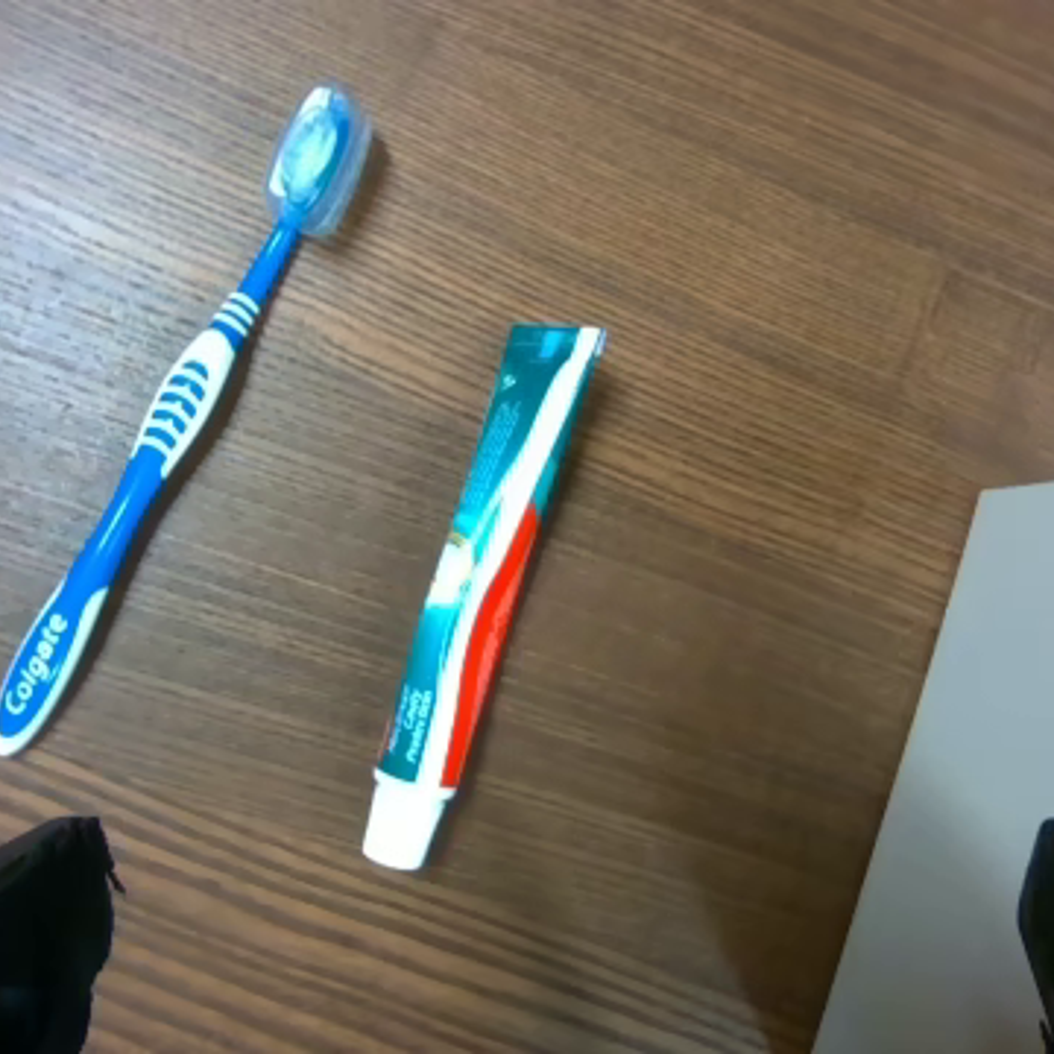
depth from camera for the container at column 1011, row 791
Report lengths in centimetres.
22.4 cm
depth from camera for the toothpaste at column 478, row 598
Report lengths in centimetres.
23.6 cm
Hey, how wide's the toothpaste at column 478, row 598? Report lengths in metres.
0.022 m
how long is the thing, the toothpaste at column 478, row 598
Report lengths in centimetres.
14.3 cm
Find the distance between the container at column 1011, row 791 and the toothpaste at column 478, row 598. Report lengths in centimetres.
13.6 cm
